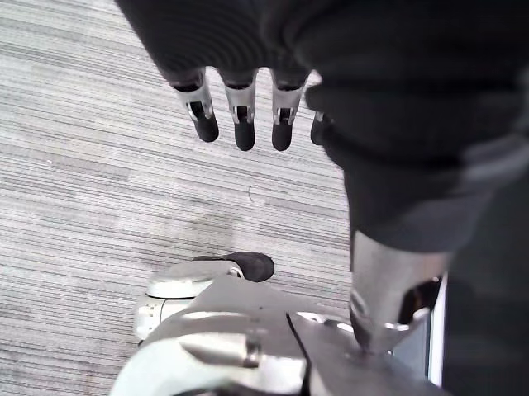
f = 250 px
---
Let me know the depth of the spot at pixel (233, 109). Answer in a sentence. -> The z-distance from the camera to the spot at pixel (233, 109) is 16.4 centimetres.
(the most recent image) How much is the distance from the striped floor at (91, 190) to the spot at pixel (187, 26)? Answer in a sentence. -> The direct distance between the striped floor at (91, 190) and the spot at pixel (187, 26) works out to 58.6 centimetres.
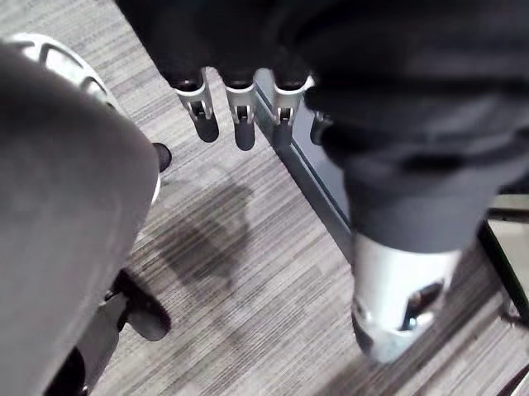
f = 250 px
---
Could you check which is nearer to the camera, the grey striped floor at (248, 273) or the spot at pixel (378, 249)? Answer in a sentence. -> Between the spot at pixel (378, 249) and the grey striped floor at (248, 273), the nearer to the camera turns out to be the spot at pixel (378, 249).
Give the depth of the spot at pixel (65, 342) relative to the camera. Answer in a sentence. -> The range from the camera to the spot at pixel (65, 342) is 12.5 centimetres.
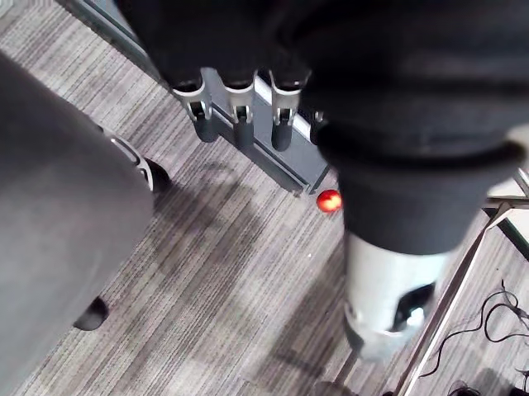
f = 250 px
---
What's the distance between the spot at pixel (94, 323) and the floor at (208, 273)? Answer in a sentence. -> The estimated distance from the floor at (208, 273) to the spot at pixel (94, 323) is 23.9 centimetres.
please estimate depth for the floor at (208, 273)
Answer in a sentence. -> Along the camera's viewing axis, the floor at (208, 273) is 57.0 centimetres out.
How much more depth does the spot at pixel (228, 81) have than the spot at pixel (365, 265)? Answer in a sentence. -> The camera's distance to the spot at pixel (228, 81) is greater than its distance to the spot at pixel (365, 265) by 2.2 centimetres.
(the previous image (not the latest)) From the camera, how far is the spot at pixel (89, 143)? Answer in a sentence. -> The camera sees the spot at pixel (89, 143) at a depth of 11.6 centimetres.
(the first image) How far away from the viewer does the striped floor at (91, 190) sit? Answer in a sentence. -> The camera sees the striped floor at (91, 190) at a depth of 53.5 centimetres.
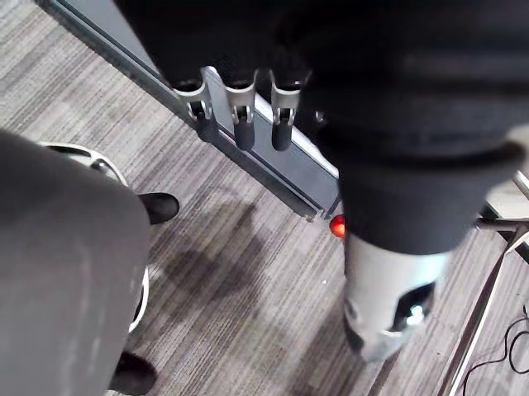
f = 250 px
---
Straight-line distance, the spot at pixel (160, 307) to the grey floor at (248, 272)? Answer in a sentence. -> The straight-line distance between the spot at pixel (160, 307) and the grey floor at (248, 272) is 19.5 centimetres.
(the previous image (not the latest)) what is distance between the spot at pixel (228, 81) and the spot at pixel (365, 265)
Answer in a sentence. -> The spot at pixel (365, 265) lies at a distance from the spot at pixel (228, 81) of about 10.6 centimetres.
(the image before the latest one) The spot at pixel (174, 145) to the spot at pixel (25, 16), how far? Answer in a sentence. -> The real-world distance between the spot at pixel (174, 145) and the spot at pixel (25, 16) is approximately 36.3 centimetres.
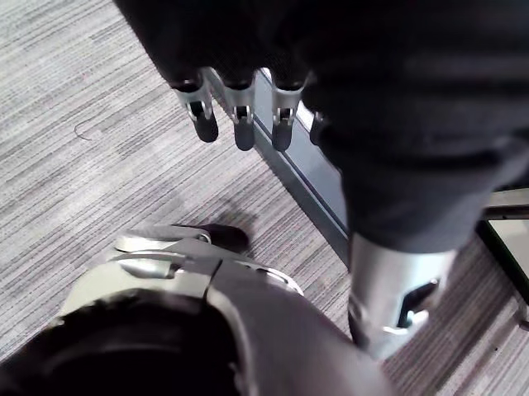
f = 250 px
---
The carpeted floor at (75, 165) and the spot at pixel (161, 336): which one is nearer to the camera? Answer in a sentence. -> Between the carpeted floor at (75, 165) and the spot at pixel (161, 336), the one more in the foreground is the spot at pixel (161, 336).
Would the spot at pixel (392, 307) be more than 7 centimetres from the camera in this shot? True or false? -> true
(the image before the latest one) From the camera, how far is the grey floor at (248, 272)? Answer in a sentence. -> From the lens, the grey floor at (248, 272) is about 57.0 centimetres away.
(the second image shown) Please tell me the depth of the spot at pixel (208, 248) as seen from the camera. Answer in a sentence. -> The spot at pixel (208, 248) has a depth from the camera of 56.9 centimetres.
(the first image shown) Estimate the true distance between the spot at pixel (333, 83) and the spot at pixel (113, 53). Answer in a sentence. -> Measured point to point, the spot at pixel (333, 83) and the spot at pixel (113, 53) are 74.0 centimetres apart.
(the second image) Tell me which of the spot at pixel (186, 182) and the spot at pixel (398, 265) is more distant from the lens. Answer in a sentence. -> For the spot at pixel (186, 182) versus the spot at pixel (398, 265), the deeper object is the spot at pixel (186, 182).
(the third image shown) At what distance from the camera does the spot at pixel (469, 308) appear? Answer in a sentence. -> Measured from the camera, the spot at pixel (469, 308) is 77.4 centimetres away.
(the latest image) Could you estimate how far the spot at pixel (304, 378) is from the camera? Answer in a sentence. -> Relative to the camera, the spot at pixel (304, 378) sits at a depth of 9.0 centimetres.
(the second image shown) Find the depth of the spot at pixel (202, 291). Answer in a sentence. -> From where the picture was taken, the spot at pixel (202, 291) is about 56.7 centimetres away.
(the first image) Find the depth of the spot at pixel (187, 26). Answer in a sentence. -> Seen from the camera, the spot at pixel (187, 26) lies at a depth of 7.2 centimetres.
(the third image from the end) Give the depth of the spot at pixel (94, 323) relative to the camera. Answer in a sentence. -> From the lens, the spot at pixel (94, 323) is about 50.6 centimetres away.
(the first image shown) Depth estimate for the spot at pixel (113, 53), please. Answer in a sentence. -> In camera coordinates, the spot at pixel (113, 53) has a depth of 59.5 centimetres.
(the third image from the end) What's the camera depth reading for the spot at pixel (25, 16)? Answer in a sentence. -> The depth of the spot at pixel (25, 16) is 46.9 centimetres.
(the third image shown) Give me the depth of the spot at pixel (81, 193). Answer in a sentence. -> The spot at pixel (81, 193) sits 12.5 centimetres from the camera.
